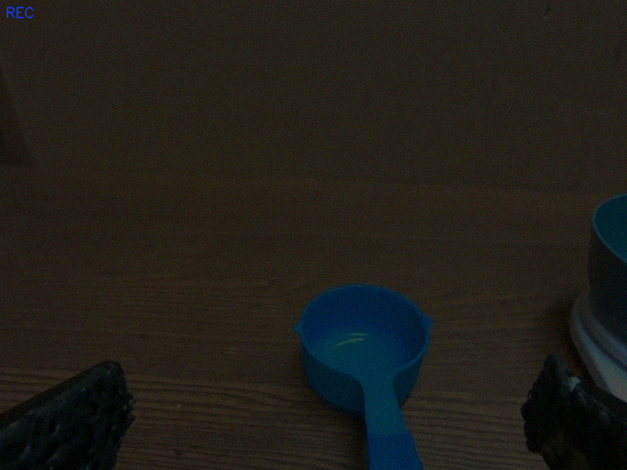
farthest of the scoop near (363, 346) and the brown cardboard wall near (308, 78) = brown cardboard wall
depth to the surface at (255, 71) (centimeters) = 56.0
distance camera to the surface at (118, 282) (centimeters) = 40.7
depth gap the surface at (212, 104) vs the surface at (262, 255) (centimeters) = 14.3
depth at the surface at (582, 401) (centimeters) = 7.7
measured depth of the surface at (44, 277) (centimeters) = 41.5
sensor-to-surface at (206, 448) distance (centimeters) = 26.0
